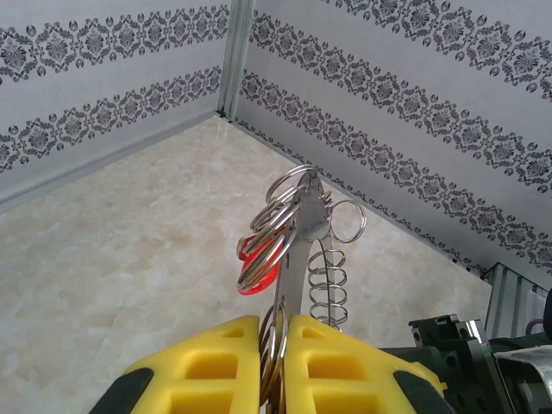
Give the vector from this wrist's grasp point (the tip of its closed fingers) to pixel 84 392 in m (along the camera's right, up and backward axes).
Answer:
(-0.210, -0.170, -0.283)

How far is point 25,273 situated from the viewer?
0.455m

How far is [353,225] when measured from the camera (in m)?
0.675

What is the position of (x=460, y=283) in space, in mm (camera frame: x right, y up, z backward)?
(356, -138, -631)

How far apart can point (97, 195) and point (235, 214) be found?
24.1 cm

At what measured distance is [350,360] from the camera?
0.229 feet

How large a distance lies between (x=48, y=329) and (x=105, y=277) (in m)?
0.093

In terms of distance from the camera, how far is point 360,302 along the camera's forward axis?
549mm

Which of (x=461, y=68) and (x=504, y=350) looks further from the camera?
(x=461, y=68)

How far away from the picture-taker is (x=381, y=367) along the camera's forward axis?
6.4cm

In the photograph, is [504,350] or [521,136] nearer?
[504,350]

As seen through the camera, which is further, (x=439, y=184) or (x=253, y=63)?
(x=253, y=63)

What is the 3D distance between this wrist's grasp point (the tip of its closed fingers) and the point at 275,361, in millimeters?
18

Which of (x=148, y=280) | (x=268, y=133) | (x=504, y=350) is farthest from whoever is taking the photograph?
(x=268, y=133)

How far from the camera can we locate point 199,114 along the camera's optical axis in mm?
844

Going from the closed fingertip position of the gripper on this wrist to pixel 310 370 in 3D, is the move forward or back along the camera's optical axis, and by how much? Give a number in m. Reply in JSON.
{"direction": "back", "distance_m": 0.022}

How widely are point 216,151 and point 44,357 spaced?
0.483 metres

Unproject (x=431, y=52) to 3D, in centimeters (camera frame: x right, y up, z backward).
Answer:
(28.1, 27.4, -58.4)

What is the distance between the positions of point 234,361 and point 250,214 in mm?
561

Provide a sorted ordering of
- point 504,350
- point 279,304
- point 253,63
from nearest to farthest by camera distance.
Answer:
point 279,304 → point 504,350 → point 253,63

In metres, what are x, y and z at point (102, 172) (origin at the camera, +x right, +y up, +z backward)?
(-0.308, 0.069, -0.619)

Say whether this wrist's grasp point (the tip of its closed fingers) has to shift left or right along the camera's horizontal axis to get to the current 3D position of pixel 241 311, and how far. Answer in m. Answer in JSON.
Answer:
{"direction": "left", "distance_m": 0.042}

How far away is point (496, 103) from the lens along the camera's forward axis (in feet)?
1.853

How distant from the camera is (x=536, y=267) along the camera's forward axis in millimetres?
653

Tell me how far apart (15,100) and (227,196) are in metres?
0.356

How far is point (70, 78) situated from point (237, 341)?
1.970 feet

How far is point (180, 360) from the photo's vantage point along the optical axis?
2.64 inches
